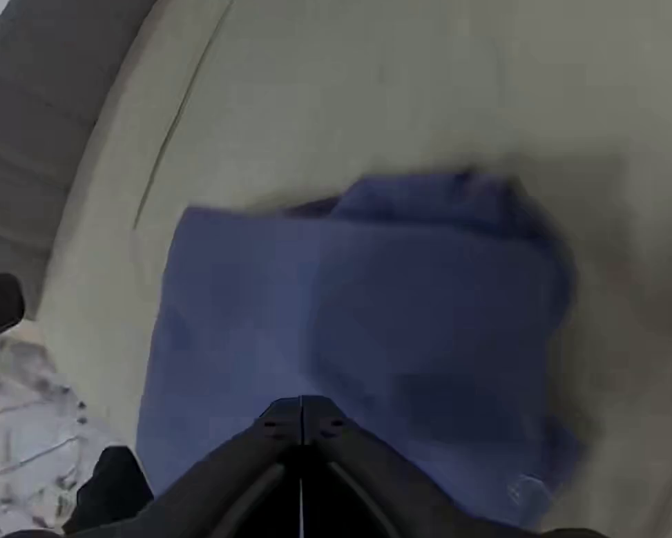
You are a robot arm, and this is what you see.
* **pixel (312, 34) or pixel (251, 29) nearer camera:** pixel (312, 34)
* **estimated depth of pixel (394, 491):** 0.07 m
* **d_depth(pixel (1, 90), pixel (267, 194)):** 0.31 m
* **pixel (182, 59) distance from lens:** 0.48 m
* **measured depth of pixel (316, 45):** 0.27 m
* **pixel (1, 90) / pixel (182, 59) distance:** 0.52 m
